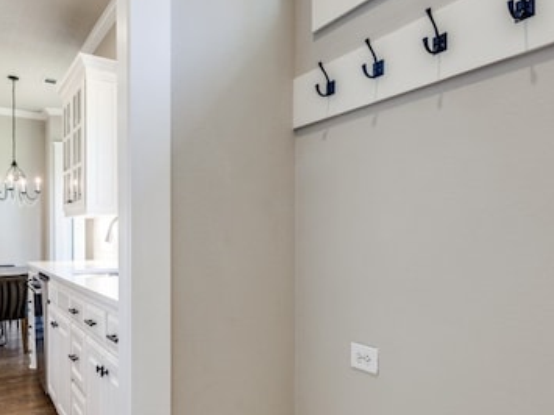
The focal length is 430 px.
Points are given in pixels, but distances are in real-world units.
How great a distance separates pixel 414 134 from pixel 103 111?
2531mm

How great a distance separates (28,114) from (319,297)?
6339 mm

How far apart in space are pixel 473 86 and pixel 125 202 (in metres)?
1.00

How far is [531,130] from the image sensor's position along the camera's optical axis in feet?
3.34

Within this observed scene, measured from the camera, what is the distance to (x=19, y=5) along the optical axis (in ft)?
11.4

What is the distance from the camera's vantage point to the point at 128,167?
1.28 metres

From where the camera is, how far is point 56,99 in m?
5.73

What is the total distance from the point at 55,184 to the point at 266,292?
543 centimetres

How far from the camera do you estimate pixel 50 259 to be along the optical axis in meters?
5.95

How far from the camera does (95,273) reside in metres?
2.74

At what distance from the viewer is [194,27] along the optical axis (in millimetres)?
1433

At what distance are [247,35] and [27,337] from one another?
398 centimetres

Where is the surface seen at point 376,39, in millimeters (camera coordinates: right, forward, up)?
(296, 1350, 497)

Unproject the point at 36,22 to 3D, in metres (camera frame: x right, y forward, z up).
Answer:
(-2.04, 3.74, 1.54)

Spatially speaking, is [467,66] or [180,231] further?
[180,231]

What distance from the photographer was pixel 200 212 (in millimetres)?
1407

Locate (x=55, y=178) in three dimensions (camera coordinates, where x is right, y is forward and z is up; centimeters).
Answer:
(-311, 602, 38)

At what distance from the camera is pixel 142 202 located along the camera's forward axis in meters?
1.28

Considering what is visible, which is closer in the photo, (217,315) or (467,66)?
(467,66)

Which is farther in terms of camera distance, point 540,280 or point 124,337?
point 124,337

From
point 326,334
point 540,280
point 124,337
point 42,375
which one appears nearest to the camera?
point 540,280

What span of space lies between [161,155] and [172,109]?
0.49ft

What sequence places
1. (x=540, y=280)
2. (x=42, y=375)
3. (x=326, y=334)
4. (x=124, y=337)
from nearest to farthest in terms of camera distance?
(x=540, y=280), (x=124, y=337), (x=326, y=334), (x=42, y=375)
